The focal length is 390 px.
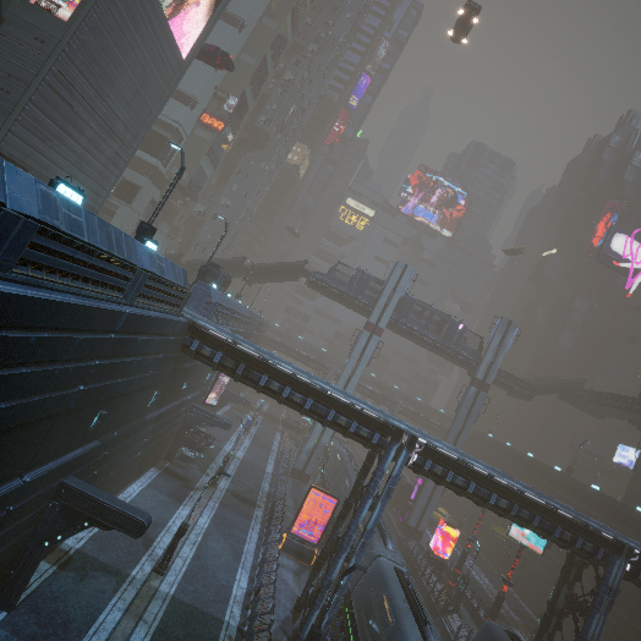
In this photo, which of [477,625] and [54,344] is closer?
[54,344]

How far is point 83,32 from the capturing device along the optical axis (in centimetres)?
1937

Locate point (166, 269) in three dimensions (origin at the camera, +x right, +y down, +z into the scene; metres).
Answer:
(-6.31, -2.13, 16.36)

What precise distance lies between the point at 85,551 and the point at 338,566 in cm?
1234

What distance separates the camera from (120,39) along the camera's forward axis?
21.6m

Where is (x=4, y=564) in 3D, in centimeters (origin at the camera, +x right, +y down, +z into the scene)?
(-1135, 875, 1495)

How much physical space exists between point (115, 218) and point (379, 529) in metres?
42.9

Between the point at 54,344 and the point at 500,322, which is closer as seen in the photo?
the point at 54,344

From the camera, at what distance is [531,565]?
1693 inches

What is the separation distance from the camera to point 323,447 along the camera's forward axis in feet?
144

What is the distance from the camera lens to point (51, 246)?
9.05 meters

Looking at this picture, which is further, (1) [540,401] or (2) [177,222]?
(1) [540,401]

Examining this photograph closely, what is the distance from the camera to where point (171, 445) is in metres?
32.9

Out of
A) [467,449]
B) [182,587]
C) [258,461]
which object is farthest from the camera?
[467,449]

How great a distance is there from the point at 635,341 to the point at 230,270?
6585 cm

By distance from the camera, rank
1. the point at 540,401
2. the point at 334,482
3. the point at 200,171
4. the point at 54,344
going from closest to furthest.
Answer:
the point at 54,344, the point at 334,482, the point at 200,171, the point at 540,401

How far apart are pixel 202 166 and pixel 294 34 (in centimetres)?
2572

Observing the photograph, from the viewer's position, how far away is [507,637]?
22.1 metres

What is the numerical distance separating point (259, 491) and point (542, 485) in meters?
34.2

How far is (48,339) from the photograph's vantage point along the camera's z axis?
9.93 meters

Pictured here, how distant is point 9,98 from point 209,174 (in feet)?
127

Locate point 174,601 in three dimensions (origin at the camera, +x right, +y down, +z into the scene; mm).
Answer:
(-6900, 13284, 19438)

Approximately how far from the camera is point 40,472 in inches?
531
